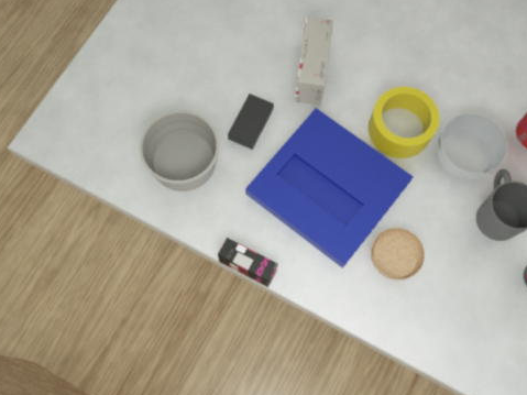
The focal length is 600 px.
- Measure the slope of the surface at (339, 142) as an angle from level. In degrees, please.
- 0 degrees
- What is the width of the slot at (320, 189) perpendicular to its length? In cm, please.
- 4 cm
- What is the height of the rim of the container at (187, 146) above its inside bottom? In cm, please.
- 5 cm
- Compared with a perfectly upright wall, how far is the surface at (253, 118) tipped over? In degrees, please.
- 90 degrees
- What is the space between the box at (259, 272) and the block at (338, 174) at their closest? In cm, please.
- 6 cm
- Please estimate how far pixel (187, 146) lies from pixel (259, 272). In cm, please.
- 25 cm
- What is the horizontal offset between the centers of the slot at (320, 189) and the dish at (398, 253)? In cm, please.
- 15 cm
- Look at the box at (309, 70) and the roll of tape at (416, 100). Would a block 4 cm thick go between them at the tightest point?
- yes
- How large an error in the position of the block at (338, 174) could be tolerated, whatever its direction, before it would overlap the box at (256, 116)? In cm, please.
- 4 cm
